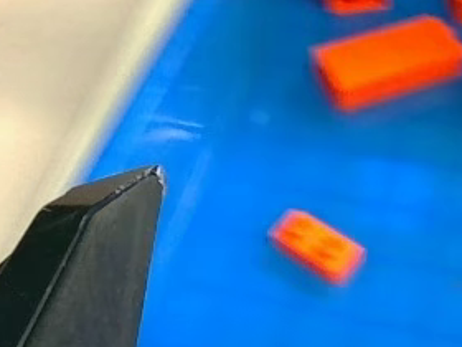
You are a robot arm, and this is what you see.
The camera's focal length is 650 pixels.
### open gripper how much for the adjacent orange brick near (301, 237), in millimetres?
17 mm.

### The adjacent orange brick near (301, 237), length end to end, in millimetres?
35 mm.

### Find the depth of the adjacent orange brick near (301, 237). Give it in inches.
9.6 in.

